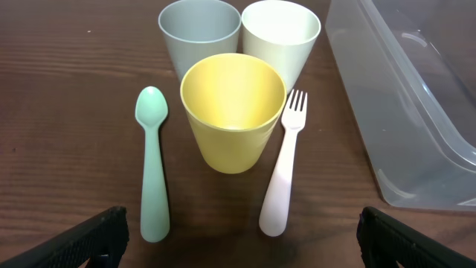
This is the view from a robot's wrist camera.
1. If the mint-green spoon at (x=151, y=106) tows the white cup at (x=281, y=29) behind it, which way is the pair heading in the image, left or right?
left
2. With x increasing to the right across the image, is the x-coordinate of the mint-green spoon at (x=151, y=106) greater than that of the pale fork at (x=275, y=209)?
no
